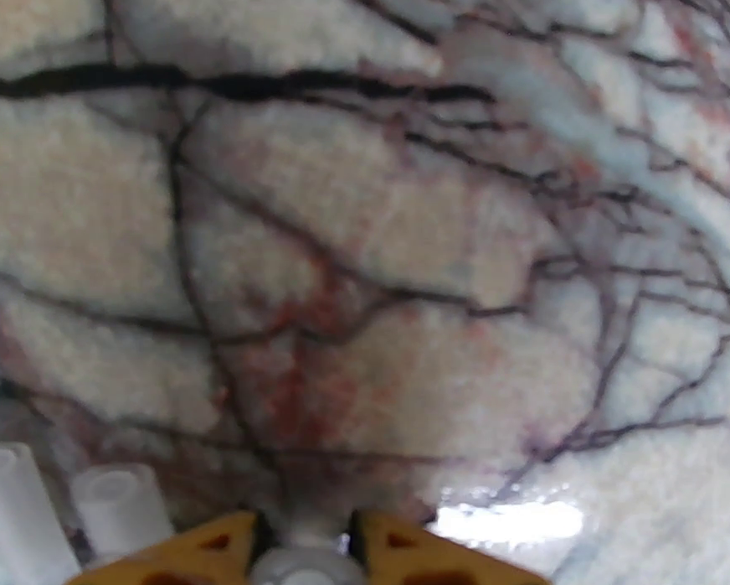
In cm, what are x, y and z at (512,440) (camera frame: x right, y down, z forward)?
(2.7, 2.7, 9.7)

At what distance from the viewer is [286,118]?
80 millimetres

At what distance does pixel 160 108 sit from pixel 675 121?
0.294 ft

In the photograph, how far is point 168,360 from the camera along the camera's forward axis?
8.6 cm

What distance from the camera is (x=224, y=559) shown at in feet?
0.235

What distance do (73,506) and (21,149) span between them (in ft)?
0.219

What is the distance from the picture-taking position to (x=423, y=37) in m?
0.079

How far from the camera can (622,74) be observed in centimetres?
8.4

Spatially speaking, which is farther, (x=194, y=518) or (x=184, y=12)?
(x=194, y=518)

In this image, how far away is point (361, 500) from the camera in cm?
9.6

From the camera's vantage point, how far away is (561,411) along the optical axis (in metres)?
0.097

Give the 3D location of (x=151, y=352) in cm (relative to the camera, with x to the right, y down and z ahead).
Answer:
(-3.4, 1.0, 8.6)

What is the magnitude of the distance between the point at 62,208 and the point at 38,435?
42mm

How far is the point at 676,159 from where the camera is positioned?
8.9 centimetres

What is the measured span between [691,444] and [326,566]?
0.088 metres

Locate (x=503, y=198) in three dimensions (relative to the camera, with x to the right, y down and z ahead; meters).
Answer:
(0.022, -0.015, 0.087)

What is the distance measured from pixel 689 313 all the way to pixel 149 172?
4.01 inches

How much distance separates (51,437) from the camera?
87 millimetres
